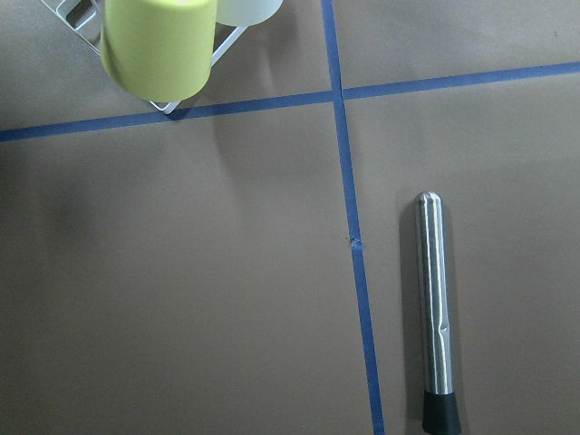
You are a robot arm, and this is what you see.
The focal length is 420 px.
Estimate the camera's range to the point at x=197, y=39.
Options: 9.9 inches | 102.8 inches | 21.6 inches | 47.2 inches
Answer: 9.9 inches
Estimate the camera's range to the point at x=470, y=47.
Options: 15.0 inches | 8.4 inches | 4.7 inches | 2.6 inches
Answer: 15.0 inches
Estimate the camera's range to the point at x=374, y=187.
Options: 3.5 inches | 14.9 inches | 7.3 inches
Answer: 14.9 inches
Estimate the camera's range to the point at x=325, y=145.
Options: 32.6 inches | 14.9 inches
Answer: 14.9 inches
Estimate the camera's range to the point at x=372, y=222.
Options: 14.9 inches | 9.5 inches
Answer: 14.9 inches
